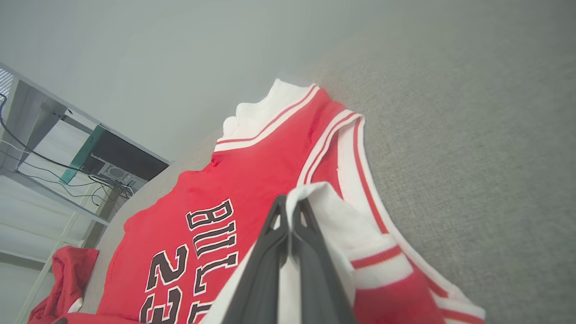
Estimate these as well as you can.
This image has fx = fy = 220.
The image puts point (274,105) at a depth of 11 inches.
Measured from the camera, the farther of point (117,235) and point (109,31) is point (109,31).
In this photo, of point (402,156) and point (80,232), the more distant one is point (80,232).
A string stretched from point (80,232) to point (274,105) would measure 111 inches.
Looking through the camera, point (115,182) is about 60 inches away.
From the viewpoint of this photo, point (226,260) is 7 inches away.
